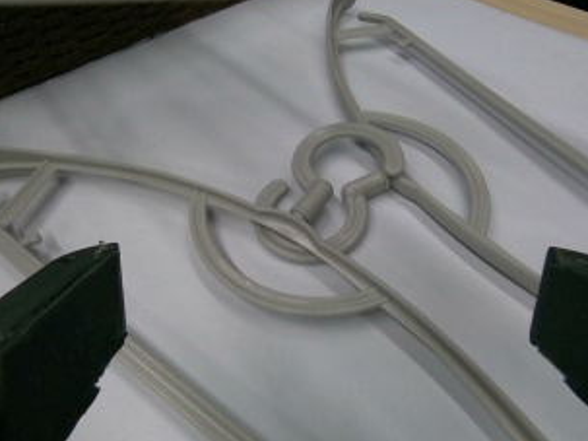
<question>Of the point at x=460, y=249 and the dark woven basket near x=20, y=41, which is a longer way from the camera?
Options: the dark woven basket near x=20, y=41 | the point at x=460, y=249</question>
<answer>the dark woven basket near x=20, y=41</answer>
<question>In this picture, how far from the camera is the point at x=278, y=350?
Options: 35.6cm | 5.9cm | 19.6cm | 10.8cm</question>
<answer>19.6cm</answer>
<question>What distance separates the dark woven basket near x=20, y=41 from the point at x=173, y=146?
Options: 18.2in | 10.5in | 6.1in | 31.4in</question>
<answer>6.1in</answer>
